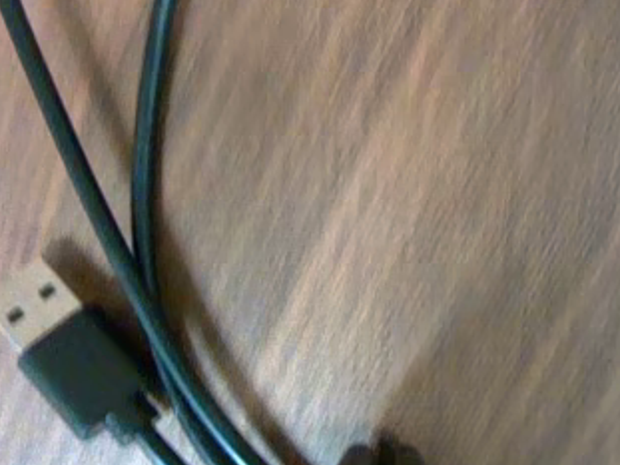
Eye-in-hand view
**Question:** what depth is the USB plug at
Round it. Tell me briefly.
**Answer:** From where the picture was taken, the USB plug is about 4 inches away.

